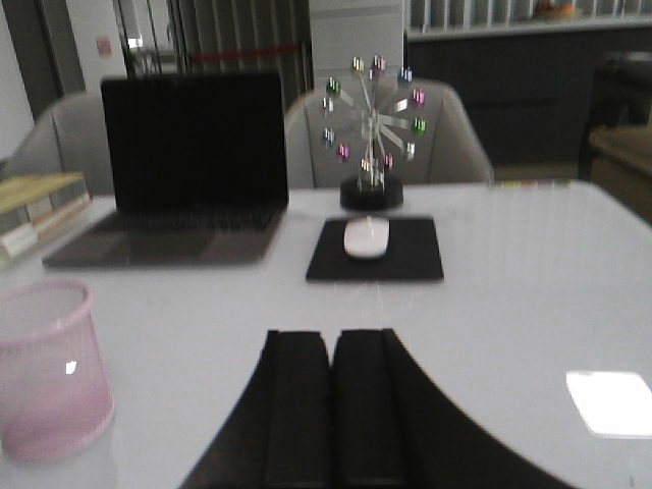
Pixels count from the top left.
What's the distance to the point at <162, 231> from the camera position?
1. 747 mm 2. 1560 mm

1

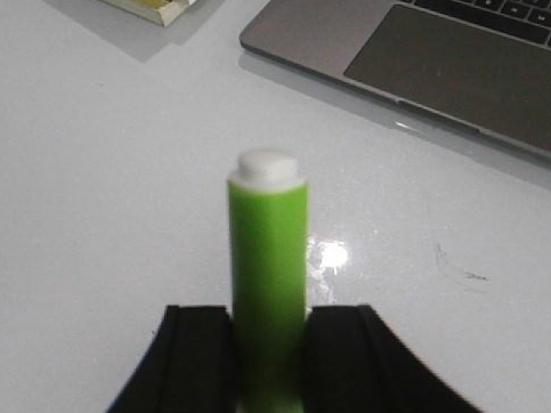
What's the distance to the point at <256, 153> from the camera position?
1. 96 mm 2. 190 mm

1

